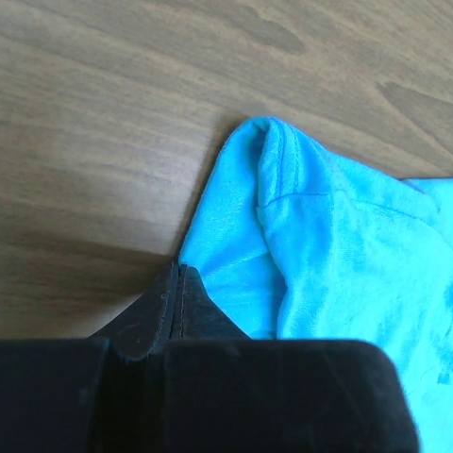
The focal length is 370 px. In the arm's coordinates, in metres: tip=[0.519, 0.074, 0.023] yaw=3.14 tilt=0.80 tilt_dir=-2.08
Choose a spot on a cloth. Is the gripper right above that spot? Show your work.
Cloth: pixel (309, 244)
Spot straight below the gripper: (176, 269)
Offset right in the picture ≈ 0.058 m
Offset up in the picture ≈ 0.007 m
Picture right, in the arm's axes = (cos(yaw), sin(yaw)) = (cos(3.14), sin(3.14)) = (-1.000, 0.002)
Picture up, in the arm's axes = (-sin(yaw), cos(yaw)) = (-0.002, -1.000)
Move = offset right · picture right + offset up · picture up = 0.058 · (-1.000, 0.002) + 0.007 · (-0.002, -1.000) = (-0.058, -0.007) m
New position = tip + move = (0.519, 0.074) + (-0.058, -0.007) = (0.461, 0.067) m
Length of the move = √((-0.058)² + (-0.007)²) = 0.058 m
Lined up (within 0.02 m)? 0.058 ≥ 0.02, so no
